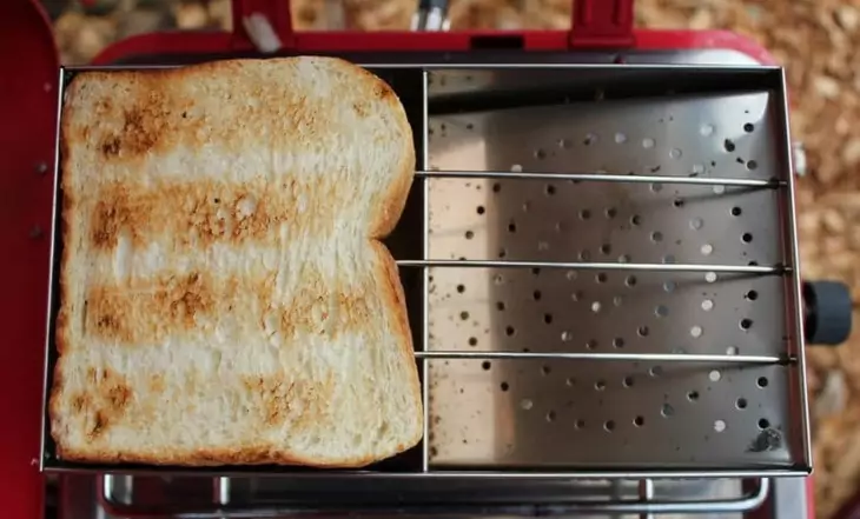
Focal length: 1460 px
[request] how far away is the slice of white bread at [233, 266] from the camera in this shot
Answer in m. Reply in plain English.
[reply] The depth of the slice of white bread at [233, 266] is 0.455 m.
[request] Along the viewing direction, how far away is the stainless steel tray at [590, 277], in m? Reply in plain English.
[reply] The distance between the lens and the stainless steel tray at [590, 277] is 0.497 m.
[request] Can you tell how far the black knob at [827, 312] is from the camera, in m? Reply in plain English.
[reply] The black knob at [827, 312] is at a depth of 0.491 m.
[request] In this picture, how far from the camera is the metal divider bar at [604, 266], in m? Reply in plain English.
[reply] The camera sees the metal divider bar at [604, 266] at a depth of 0.451 m.
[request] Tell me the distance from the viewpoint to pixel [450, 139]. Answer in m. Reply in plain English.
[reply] The camera is separated from pixel [450, 139] by 0.508 m.
